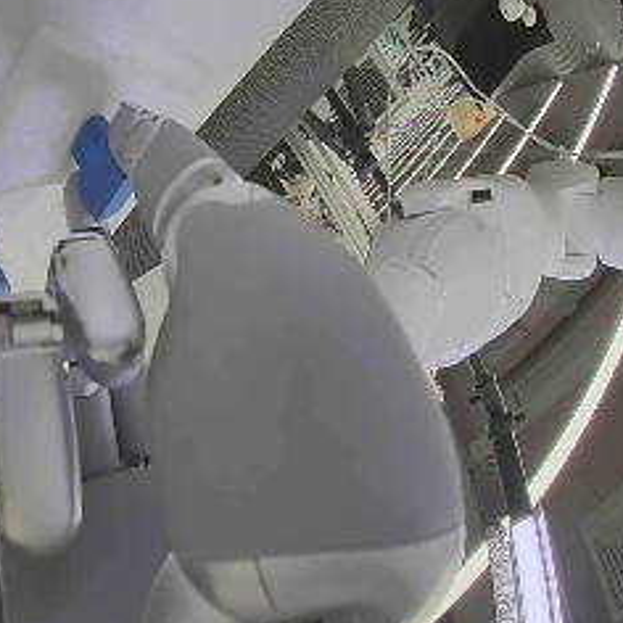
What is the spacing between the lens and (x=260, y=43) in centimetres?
19.4

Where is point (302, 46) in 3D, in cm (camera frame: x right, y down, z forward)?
(0.3, -18.8, 29.2)

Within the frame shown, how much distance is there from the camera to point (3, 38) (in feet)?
0.178

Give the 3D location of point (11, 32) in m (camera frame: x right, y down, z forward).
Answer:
(-0.071, -0.057, 0.055)

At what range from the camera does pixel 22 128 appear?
8.4cm

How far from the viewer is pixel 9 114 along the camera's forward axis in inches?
2.94

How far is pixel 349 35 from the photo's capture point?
0.392 m

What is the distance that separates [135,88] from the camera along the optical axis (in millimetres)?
123

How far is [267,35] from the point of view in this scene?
0.632 ft

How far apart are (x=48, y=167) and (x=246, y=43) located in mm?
123

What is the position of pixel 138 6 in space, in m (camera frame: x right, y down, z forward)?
(-0.050, -0.079, 0.088)

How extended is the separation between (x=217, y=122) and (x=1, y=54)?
22.8 centimetres

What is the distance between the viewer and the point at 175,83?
146mm

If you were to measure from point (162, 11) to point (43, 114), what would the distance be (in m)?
0.052

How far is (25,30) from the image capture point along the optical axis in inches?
2.30
